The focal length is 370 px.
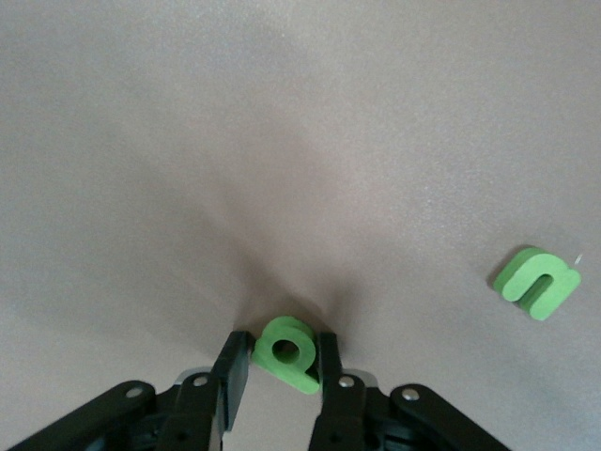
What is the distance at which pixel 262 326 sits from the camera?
0.498 ft

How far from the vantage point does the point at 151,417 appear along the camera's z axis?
0.349 feet

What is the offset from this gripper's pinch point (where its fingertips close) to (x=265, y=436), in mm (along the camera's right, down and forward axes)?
(-7, 32, 1)

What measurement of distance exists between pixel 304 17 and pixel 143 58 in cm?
5.9

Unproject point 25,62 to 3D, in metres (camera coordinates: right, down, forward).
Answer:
(-0.099, -0.059, 0.129)

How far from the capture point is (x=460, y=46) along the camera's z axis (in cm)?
12.5

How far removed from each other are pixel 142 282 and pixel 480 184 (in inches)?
5.45

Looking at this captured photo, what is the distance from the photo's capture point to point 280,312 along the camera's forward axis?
0.493 ft

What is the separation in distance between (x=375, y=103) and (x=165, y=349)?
131 mm

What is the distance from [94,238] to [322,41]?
0.11m

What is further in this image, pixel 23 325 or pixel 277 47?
pixel 23 325

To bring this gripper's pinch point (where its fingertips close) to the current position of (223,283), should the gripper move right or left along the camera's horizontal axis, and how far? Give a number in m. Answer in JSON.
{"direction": "left", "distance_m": 0.022}

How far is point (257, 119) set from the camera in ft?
0.43

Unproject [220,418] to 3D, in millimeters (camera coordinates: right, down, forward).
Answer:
(-27, 61, 117)

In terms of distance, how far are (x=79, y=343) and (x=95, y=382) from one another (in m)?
0.02

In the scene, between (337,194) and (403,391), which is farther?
(337,194)

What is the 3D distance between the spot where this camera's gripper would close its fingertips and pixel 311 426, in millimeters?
30

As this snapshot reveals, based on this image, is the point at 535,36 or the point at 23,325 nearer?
the point at 535,36

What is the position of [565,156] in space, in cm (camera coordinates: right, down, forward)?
(9.7, -2.7, 13.4)

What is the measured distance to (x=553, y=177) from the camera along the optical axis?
0.444 feet

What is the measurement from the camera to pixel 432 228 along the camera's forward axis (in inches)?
5.55

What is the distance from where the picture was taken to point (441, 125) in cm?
13.2

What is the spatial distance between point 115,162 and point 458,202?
0.13 m

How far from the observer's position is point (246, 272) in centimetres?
14.6

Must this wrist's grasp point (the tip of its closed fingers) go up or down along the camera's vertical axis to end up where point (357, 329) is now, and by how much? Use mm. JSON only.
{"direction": "up", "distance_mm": 21}
